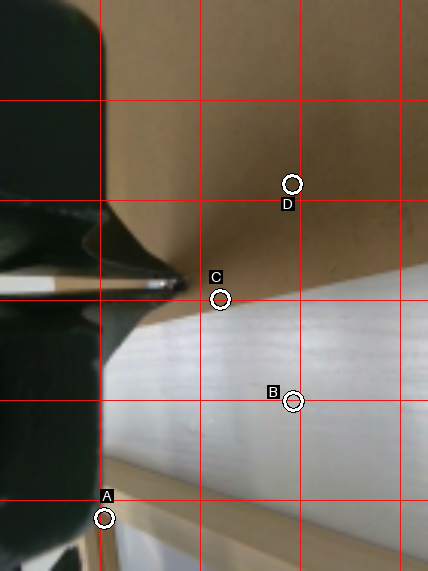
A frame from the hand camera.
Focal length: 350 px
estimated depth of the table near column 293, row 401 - 4.9 inches
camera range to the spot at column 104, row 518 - 7.5 inches
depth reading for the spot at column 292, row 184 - 4.6 inches
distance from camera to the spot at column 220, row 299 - 5.4 inches
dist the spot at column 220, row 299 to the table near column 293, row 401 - 1.9 inches
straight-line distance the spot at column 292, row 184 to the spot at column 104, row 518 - 7.9 inches
